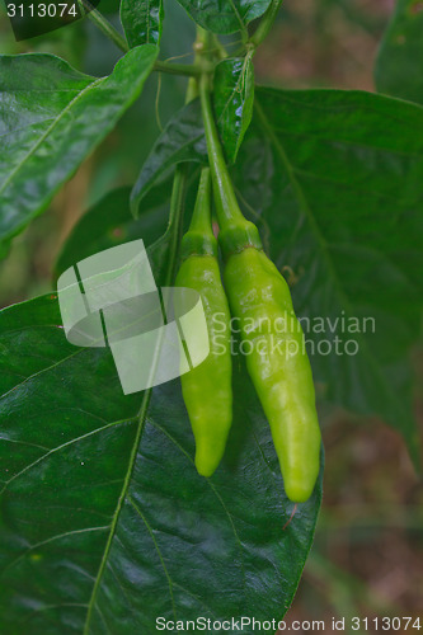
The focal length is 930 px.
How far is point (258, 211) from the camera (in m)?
0.219
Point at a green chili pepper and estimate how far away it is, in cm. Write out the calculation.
Location: (268, 332)
Opposite edges: (203, 76), (306, 499)
Size in the image = sqrt((306 - 203)**2 + (499 - 76)**2) = 435 px
Real size ~ 7.4 cm
Depth = focal length * real size / size in the image = 930 * 7.4 / 435 = 15.8 cm
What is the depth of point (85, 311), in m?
0.174
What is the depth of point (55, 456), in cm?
17.5
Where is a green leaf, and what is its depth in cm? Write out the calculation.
Location: (172, 150)
Opposite edges: (131, 208), (200, 107)
Size in the image = sqrt((200 - 131)**2 + (208 - 107)**2) = 122 px
Real size ~ 2.4 cm
Depth = focal length * real size / size in the image = 930 * 2.4 / 122 = 18.3 cm
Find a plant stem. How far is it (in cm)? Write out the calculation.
Location: (219, 164)
Opposite edges: (202, 74), (230, 224)
Size in the image = sqrt((230 - 202)**2 + (224 - 74)**2) = 153 px
Real size ~ 2.8 cm
Depth = focal length * real size / size in the image = 930 * 2.8 / 153 = 17.0 cm
